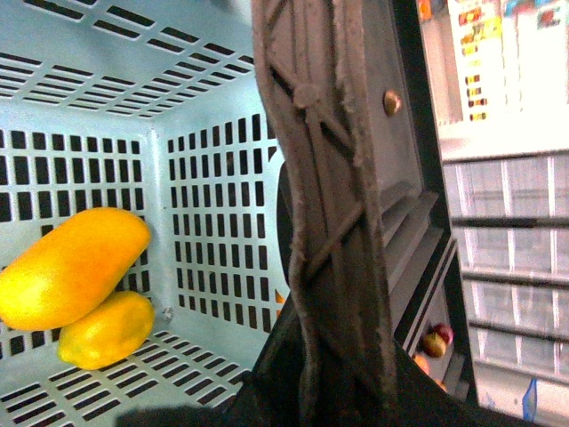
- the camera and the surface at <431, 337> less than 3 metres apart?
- Yep
